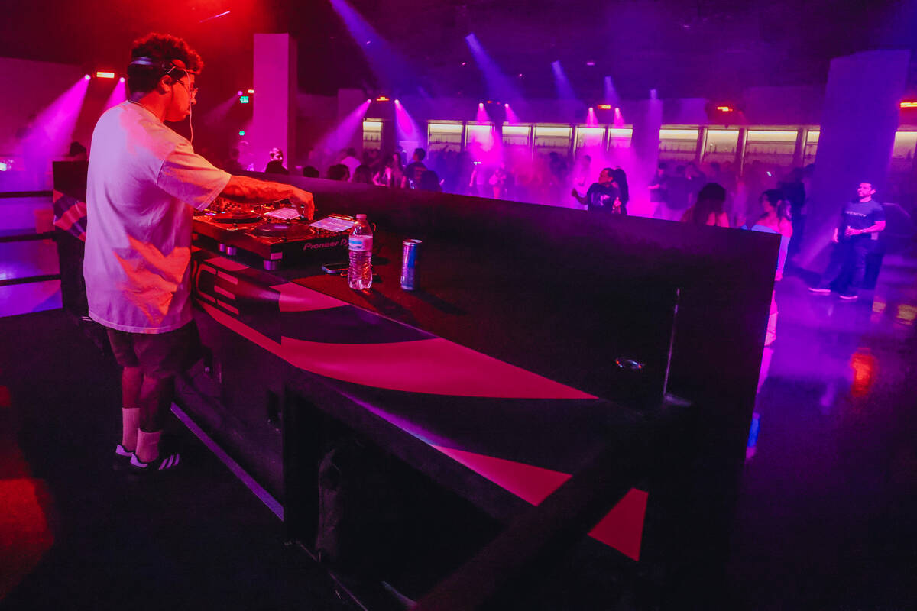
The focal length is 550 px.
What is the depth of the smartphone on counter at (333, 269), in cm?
213.5
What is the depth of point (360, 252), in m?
1.961
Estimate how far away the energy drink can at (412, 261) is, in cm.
187.8
